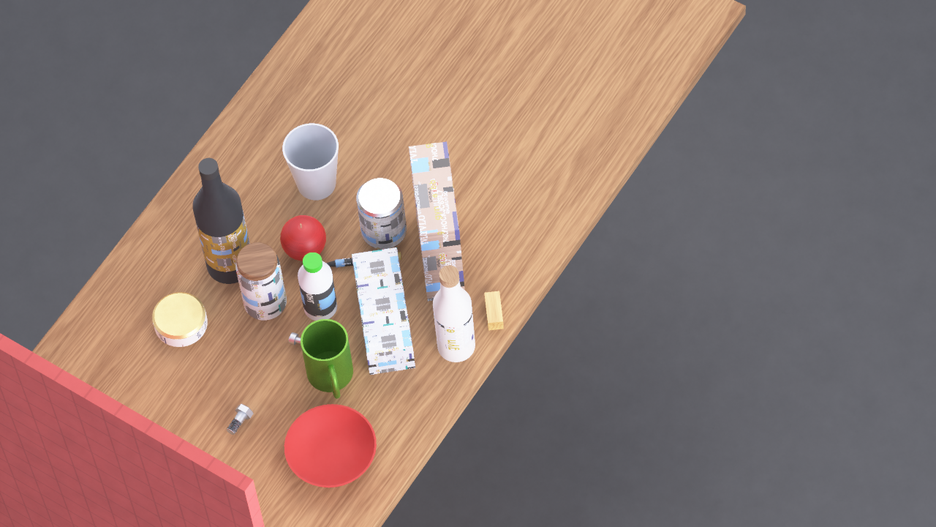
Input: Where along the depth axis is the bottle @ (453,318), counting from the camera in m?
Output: 4.76 m
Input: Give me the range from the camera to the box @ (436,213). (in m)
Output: 4.77 m
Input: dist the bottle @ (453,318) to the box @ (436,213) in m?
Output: 0.16 m
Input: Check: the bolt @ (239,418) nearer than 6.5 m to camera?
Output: yes
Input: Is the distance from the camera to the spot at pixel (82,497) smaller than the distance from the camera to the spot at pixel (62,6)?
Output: yes
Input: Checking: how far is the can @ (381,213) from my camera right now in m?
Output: 4.89 m
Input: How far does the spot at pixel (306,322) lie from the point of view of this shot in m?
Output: 4.93 m
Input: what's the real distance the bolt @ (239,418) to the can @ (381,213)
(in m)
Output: 0.39 m
